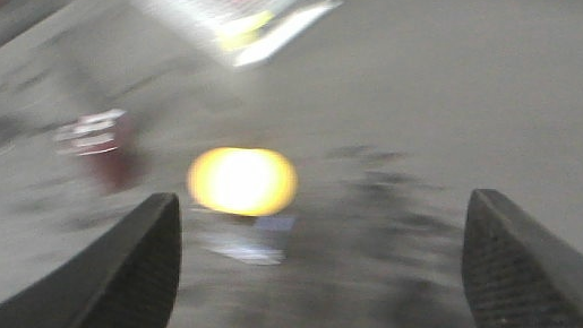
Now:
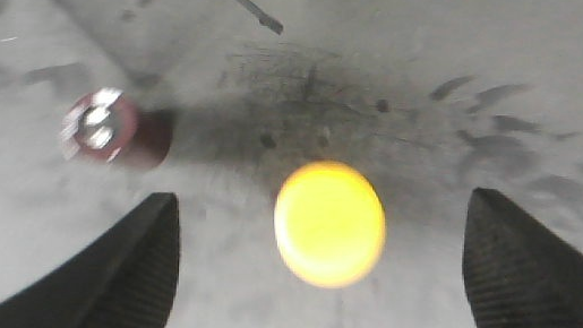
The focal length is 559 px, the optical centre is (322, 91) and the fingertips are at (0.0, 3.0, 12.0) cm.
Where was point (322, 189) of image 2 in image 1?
[248, 164]
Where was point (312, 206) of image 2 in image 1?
[239, 174]
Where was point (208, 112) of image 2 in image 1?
[163, 159]
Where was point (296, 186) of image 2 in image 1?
[227, 161]
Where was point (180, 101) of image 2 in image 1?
[143, 150]
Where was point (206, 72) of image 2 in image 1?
[167, 134]
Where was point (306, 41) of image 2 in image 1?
[246, 118]
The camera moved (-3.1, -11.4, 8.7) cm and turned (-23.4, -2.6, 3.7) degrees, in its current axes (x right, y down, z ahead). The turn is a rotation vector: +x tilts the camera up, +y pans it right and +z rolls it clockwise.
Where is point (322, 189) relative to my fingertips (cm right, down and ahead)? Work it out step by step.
In image 1: (248, 164)
Lens distortion: small
With the camera's turn undone = (248, 164) rotated by (23.4, 2.6, -3.7) degrees = (270, -65)
Parallax in y = -65 − 189 = -254 px
Pixels from centre = -65 − 91 = -156 px
Depth = (focal length × move down − pixels from centre × move ahead) ÷ parallax = (559 × (-11.4) − (-156) × 8.7) ÷ (-254) = (-6372.6 − (-1357.2)) ÷ (-254) = -5015.4 ÷ (-254) = 19.7 cm
Right of the camera = (x − centre x) × depth ÷ focal length = (322 − 322) × 19.7 ÷ 559 = 0.0 cm
Down from the camera = (y − centre y) × depth ÷ focal length = (189 − 91) × 19.7 ÷ 559 = 3.5 cm
From the fingertips = (right, down, depth) − fingertips = (0.0, 3.5, 19.7) − (0.0, 3.0, 12.0) = (0.0, 0.5, 7.7) cm
Between the fingers? no
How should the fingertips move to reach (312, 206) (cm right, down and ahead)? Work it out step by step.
In image 1: (239, 174)
Lens distortion: small
With the camera's turn undone = (239, 174) rotated by (23.4, 2.6, -3.7) degrees = (262, -53)
Parallax in y = -53 − 206 = -259 px
Pixels from centre = -53 − 91 = -144 px
Depth = (focal length × move down − pixels from centre × move ahead) ÷ parallax = (559 × (-11.4) − (-144) × 8.7) ÷ (-259) = (-6372.6 − (-1252.8)) ÷ (-259) = -5119.8 ÷ (-259) = 19.8 cm
Right of the camera = (x − centre x) × depth ÷ focal length = (312 − 322) × 19.8 ÷ 559 = -0.4 cm
Down from the camera = (y − centre y) × depth ÷ focal length = (206 − 91) × 19.8 ÷ 559 = 4.1 cm
From the fingertips = (right, down, depth) − fingertips = (-0.4, 4.1, 19.8) − (0.0, 3.0, 12.0) = (-0.4, 1.1, 7.8) cm
Between the fingers? no
